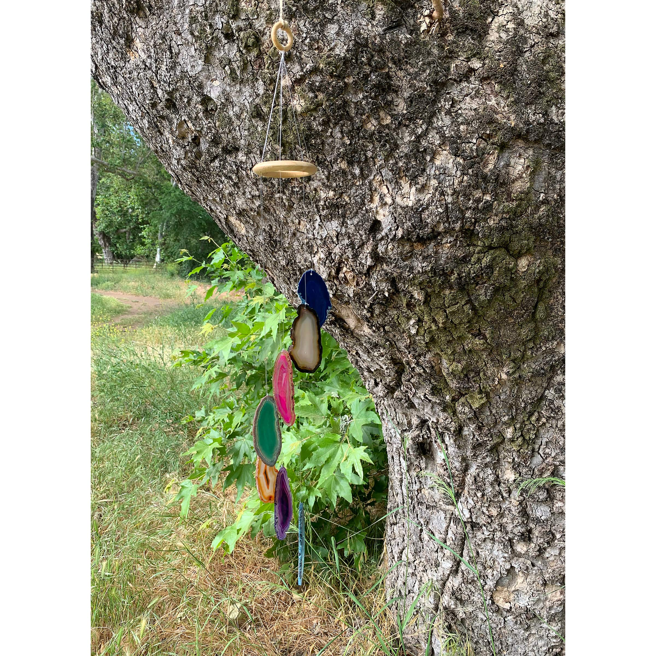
**Question:** Does the purple agate slice seen at (282, 504) or the wooden disc sit farther from the camera? Answer in a sentence.
**Answer:** Comparing how far the purple agate slice seen at (282, 504) and the wooden disc are from the camera, the farther is the purple agate slice.

**Question:** length the agate slice seen at (301, 543) please
Answer in a sentence.
**Answer:** Tip to tip, the agate slice seen at (301, 543) measures about 10.3 centimeters.

**Question:** How long is the wooden disc please? Answer in a sentence.
**Answer:** The longest measurement of the wooden disc is around 6.3 centimeters.

**Question:** Can you estimate how far the wooden disc seen at (284, 169) is from the green agate slice seen at (267, 432)? Answer in a sentence.
**Answer:** Going straight from the green agate slice seen at (267, 432) to the wooden disc seen at (284, 169) covers 31.5 centimeters.

**Question:** Compute the real length of the green agate slice seen at (267, 432). Answer in a sentence.
**Answer:** The longest side of the green agate slice seen at (267, 432) is approximately 8.2 centimeters.

**Question:** Guess the length of the pink agate slice seen at (284, 387). Answer in a sentence.
**Answer:** Judging from the image, the pink agate slice seen at (284, 387) is about 8.7 centimeters long.

